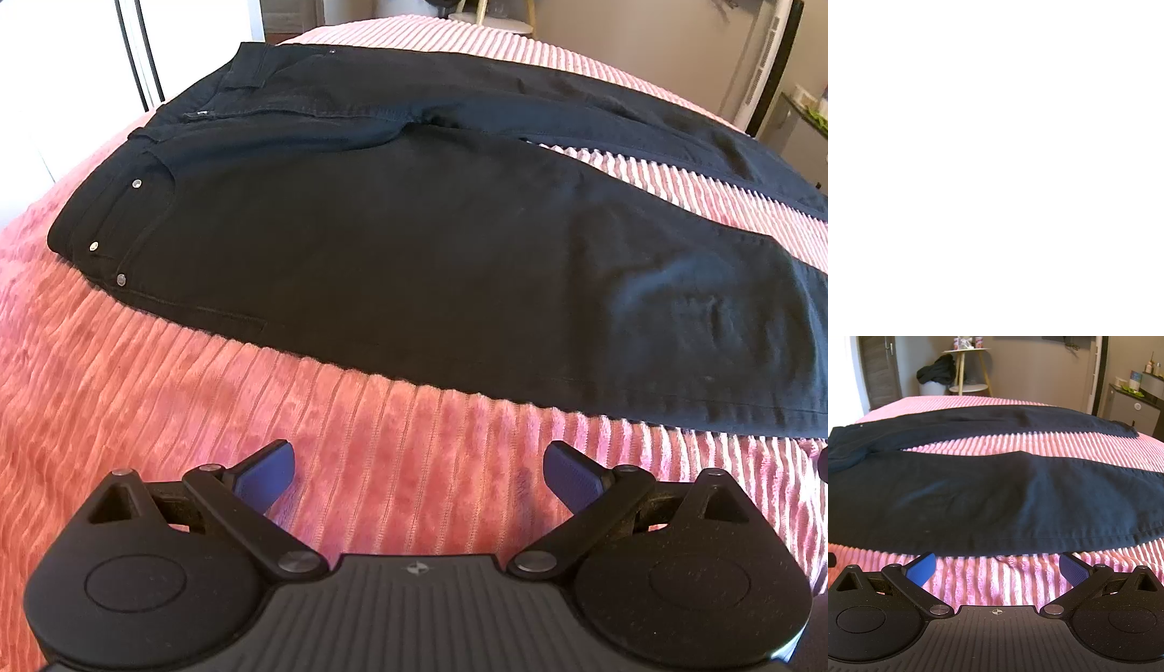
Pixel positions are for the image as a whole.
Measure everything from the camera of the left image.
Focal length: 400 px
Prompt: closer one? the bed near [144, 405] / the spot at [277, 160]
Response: Should be the bed near [144, 405].

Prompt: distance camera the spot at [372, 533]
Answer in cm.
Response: Around 15 cm.

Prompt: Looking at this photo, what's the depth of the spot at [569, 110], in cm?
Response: Around 36 cm.

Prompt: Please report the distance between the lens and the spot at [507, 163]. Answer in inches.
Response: It's about 12 in away.

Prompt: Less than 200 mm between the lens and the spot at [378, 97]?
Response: no

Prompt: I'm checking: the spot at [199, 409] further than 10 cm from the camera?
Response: yes

